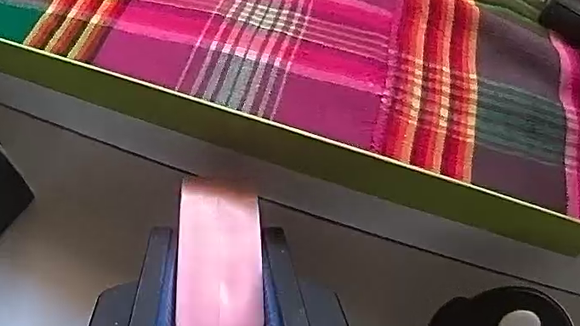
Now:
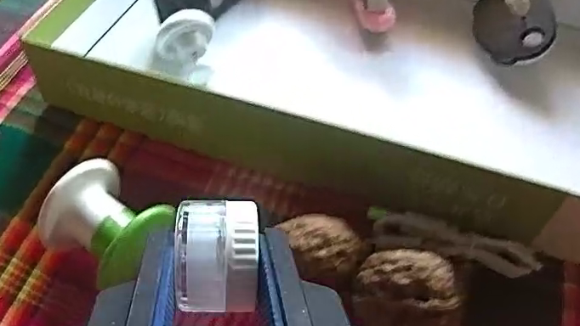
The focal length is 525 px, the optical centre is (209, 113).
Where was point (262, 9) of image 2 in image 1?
[18, 276]
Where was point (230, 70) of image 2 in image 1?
out of view
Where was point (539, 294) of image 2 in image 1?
out of view
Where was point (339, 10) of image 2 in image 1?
hidden
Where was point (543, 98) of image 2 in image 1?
out of view
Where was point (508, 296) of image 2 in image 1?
out of view
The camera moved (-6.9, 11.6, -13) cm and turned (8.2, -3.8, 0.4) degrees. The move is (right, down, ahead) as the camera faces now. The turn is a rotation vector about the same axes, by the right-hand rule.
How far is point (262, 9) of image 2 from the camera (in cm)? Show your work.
Same point in image 1: (18, 276)
Lens distortion: too large to triangulate
Depth by eye ~ 25.4 cm
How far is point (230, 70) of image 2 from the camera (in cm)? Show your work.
Same point in image 1: out of view, so can't triangulate
Depth by eye ~ 22.6 cm
